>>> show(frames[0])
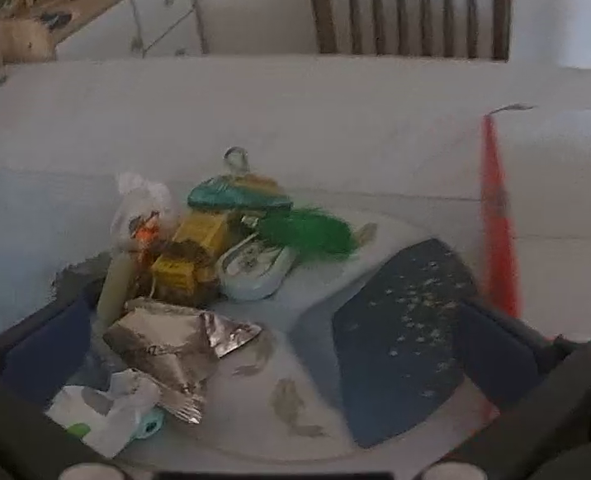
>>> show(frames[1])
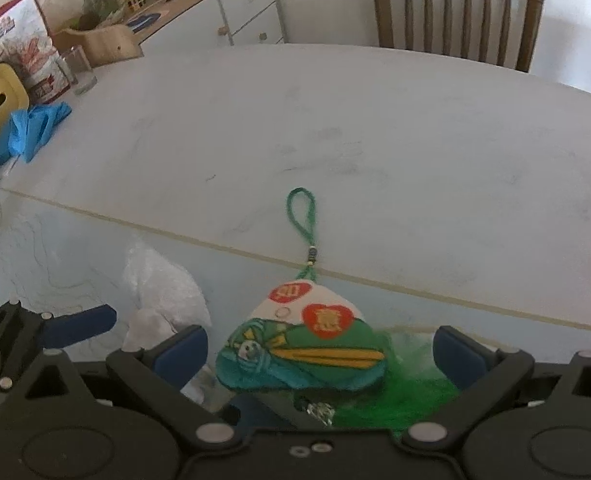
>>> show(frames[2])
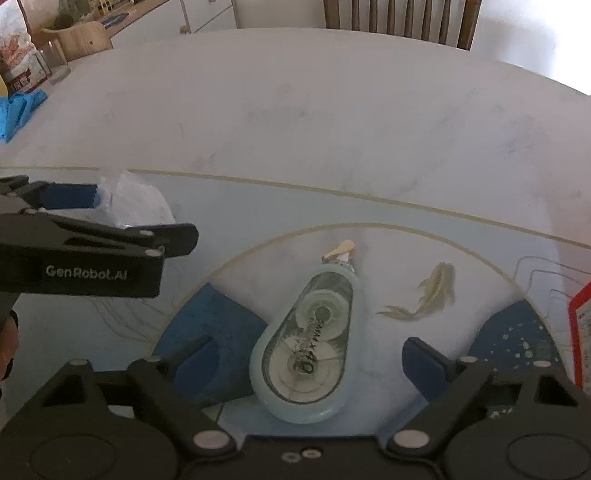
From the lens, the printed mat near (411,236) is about 7.9 inches away.
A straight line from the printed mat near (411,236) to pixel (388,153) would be 3.0 inches long.
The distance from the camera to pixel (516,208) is 8.1 inches.
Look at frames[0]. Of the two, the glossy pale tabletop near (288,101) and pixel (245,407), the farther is the glossy pale tabletop near (288,101).
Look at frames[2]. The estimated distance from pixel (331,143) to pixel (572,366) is 9.1 inches.
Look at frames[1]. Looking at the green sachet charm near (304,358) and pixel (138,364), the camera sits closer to pixel (138,364).
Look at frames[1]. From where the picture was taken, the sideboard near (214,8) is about 27.9 inches away.
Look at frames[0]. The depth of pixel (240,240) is 19.0 inches.
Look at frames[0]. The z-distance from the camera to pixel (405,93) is 26.5 inches.
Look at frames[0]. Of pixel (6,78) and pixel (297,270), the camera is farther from pixel (6,78).
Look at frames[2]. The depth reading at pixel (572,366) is 5.4 inches.
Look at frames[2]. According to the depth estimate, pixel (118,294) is 4.8 inches from the camera.
